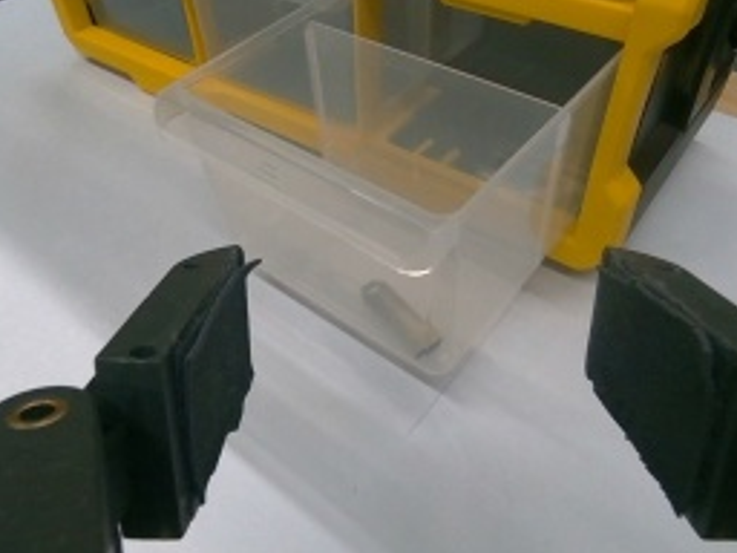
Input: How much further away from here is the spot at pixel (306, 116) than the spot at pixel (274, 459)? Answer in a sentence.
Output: That's about 0.046 m.
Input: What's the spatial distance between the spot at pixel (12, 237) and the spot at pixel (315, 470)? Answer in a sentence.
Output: My estimate is 0.205 m.
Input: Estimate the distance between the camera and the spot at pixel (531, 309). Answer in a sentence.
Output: The spot at pixel (531, 309) sits about 0.272 m away.
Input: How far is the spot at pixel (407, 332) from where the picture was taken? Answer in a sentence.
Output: It's about 0.218 m away.
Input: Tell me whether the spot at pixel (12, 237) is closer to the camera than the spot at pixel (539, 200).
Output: no
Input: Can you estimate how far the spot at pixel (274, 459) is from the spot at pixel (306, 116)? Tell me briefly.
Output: Just about 0.144 m.
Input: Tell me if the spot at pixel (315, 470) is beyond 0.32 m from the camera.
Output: no
